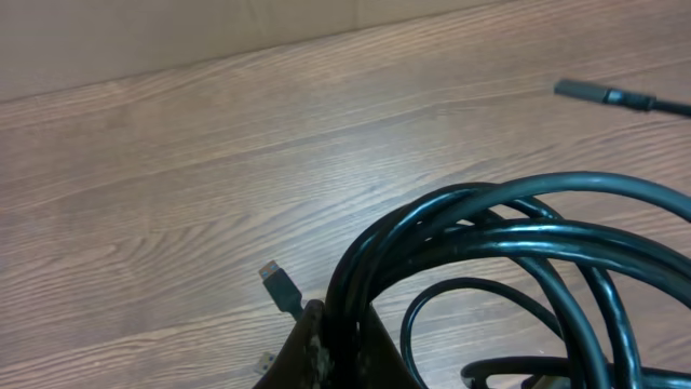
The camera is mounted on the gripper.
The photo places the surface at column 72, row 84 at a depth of five hundred twenty-seven millimetres.
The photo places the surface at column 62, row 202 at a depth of four hundred eighty-six millimetres.
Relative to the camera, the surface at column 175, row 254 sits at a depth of four hundred seventy millimetres.
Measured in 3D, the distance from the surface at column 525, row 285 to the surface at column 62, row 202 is six hundred forty-six millimetres.
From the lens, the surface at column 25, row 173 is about four hundred ninety-seven millimetres away.
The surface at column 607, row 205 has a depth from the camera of four hundred ninety-one millimetres.
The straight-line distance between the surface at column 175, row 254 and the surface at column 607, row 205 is six hundred two millimetres.
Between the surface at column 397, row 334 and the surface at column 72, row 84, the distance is five hundred ninety-eight millimetres.
